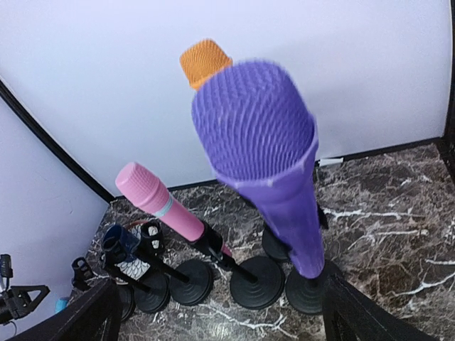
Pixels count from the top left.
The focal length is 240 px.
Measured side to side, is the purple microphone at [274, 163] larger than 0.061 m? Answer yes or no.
No

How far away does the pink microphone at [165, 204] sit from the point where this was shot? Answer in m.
0.289 m

